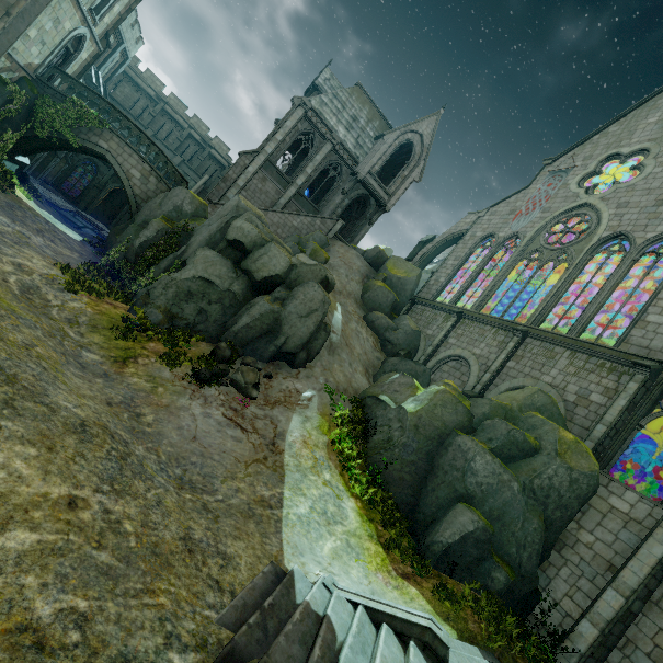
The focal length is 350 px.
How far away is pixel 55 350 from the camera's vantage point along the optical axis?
9.39 metres

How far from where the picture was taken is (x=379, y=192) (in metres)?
31.2

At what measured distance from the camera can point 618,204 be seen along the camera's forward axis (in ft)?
65.4

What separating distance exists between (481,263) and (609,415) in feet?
46.6

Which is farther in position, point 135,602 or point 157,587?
point 157,587

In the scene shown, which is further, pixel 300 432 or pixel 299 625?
pixel 300 432

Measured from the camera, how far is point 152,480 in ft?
23.8

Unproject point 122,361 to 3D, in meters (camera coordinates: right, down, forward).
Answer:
(-6.84, 0.96, 11.46)

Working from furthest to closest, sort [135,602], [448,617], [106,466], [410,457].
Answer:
[410,457] > [448,617] > [106,466] > [135,602]

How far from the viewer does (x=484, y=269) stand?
992 inches

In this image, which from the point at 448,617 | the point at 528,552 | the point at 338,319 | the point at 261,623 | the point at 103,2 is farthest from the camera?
the point at 103,2

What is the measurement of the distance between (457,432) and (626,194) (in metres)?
17.8

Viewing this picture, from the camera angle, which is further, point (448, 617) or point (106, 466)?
point (448, 617)

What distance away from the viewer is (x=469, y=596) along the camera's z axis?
9.48m

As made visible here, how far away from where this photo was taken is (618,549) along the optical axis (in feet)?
36.7

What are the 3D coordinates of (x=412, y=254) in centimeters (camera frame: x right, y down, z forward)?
(753, -716, 3253)

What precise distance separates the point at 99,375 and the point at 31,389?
3.81 meters

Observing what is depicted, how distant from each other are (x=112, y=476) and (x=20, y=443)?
1521 millimetres

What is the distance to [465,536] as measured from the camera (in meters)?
10.6

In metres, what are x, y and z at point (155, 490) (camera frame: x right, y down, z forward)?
(-3.50, 3.14, 6.97)

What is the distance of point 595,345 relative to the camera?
51.4ft

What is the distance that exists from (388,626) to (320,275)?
41.9 feet

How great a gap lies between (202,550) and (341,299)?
17714 millimetres
